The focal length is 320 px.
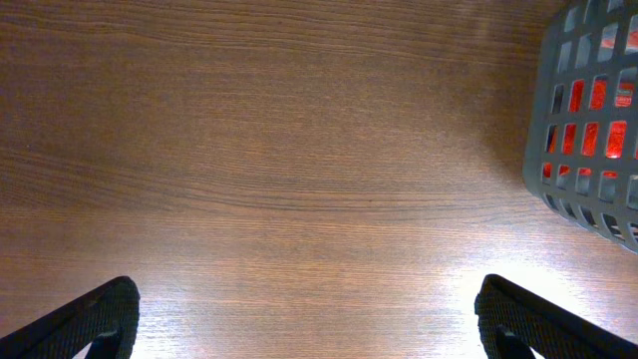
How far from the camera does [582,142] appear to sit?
0.26 metres

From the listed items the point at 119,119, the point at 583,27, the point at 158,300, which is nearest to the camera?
the point at 583,27

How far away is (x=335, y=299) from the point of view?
0.36m

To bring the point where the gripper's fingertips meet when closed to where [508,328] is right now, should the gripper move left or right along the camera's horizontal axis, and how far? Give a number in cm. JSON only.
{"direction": "right", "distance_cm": 4.1}

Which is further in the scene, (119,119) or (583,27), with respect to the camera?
(119,119)

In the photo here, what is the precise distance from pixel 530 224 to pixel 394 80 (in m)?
0.22

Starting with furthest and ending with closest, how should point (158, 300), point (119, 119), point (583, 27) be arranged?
point (158, 300) > point (119, 119) > point (583, 27)

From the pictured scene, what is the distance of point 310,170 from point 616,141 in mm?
255

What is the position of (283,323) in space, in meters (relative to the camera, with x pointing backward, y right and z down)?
(-0.364, -0.041, 0.162)

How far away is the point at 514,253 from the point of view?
1.192 ft

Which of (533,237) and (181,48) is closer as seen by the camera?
(181,48)

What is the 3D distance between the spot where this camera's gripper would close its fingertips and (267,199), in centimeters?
25.5

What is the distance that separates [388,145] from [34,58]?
0.36 meters

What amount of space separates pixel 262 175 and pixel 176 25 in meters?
0.17

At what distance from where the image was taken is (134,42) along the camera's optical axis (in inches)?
12.51

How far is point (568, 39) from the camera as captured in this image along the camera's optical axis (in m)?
0.29

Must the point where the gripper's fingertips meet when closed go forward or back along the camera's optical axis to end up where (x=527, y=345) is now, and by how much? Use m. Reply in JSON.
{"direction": "back", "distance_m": 0.032}

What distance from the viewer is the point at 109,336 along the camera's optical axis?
7.0 centimetres

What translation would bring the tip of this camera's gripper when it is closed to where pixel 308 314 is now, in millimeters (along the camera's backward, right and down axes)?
(-269, -12, 118)

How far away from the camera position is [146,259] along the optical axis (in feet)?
1.14

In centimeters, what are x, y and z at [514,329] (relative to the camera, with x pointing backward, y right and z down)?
(-6.7, 4.0, 3.1)

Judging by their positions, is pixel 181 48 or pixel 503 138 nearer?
pixel 181 48

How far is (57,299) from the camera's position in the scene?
1.151 ft

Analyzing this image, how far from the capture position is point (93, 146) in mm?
330

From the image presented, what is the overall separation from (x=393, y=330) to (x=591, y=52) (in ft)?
1.08

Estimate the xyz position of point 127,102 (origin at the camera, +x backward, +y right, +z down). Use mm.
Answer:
(-325, -195, -79)

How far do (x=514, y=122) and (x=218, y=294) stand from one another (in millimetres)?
371
